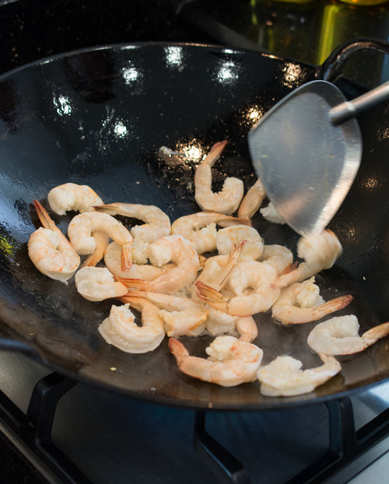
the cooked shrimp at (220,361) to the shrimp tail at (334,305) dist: 10.7 cm
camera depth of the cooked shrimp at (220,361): 57.6 cm
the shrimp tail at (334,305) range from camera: 62.9 cm
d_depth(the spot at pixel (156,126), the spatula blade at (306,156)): 13.5 cm
